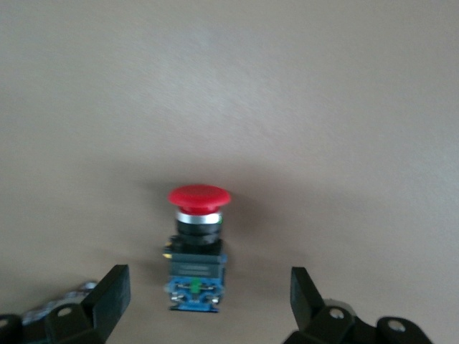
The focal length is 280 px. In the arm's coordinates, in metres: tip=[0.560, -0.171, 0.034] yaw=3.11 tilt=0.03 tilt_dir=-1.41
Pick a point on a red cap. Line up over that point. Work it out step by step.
Red cap: pixel (198, 198)
Going straight down, the gripper lands at: (214, 266)
Offset right in the image: about -0.008 m
Offset up in the image: about 0.043 m
Image right, in the arm's axes = (cos(yaw), sin(yaw)) = (cos(3.11), sin(3.11)) = (-1.000, 0.032)
Image up, in the arm's axes = (-sin(yaw), cos(yaw)) = (-0.032, -1.000)
Move = offset right * image right + offset up * image up = -0.008 * (-1.000, 0.032) + 0.043 * (-0.032, -1.000) = (0.007, -0.043) m
Goal = tip + move = (0.560, -0.171) + (0.007, -0.043) = (0.567, -0.214) m
Distance to move = sqrt(0.007^2 + (-0.043)^2) = 0.044 m
Lined up before the move (within 0.02 m)? 0.044 >= 0.02, so no
